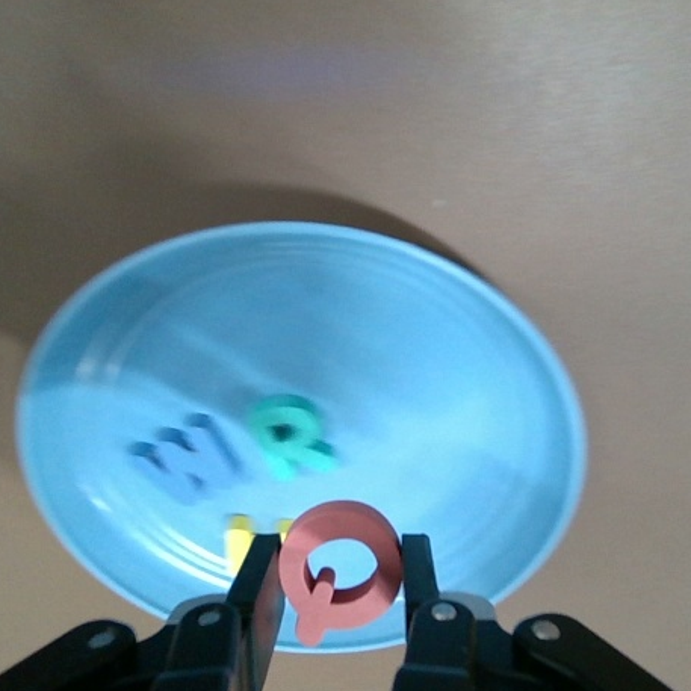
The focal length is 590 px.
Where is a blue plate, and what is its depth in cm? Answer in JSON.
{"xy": [434, 401], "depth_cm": 21.6}
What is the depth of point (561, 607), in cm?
28.0
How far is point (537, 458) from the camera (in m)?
0.222
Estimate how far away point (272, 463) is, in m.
0.221
